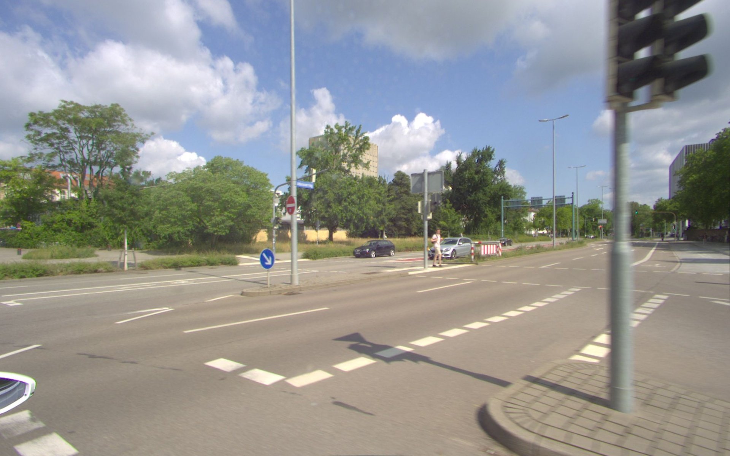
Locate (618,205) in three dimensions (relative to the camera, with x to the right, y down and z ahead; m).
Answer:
(2.01, -0.22, 2.96)

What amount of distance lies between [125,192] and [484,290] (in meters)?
19.4

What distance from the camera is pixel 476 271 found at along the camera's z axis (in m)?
16.2

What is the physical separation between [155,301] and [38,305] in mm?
2747

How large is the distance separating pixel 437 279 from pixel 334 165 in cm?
3543

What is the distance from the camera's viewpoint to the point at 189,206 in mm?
28451

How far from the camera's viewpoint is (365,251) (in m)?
29.5

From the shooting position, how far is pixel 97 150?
4434 cm

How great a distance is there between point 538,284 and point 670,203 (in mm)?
90358

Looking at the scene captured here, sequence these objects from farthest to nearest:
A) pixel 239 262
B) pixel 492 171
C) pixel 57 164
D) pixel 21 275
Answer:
pixel 492 171 → pixel 57 164 → pixel 239 262 → pixel 21 275

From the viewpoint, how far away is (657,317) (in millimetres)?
6848

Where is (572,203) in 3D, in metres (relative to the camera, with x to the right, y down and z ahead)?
(32.10, -4.67, 57.88)

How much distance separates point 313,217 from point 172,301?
120 feet

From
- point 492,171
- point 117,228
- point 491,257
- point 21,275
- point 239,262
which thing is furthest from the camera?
point 492,171

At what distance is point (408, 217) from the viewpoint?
5881 centimetres

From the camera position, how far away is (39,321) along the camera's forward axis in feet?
23.9

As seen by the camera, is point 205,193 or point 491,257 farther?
point 205,193

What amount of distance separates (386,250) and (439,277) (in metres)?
17.4

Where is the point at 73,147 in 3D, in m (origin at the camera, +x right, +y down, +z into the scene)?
(-34.65, -9.94, 44.24)

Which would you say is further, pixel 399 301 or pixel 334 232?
pixel 334 232

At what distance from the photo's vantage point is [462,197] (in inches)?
2940

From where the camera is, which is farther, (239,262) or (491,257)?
(239,262)

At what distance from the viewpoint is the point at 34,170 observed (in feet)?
136
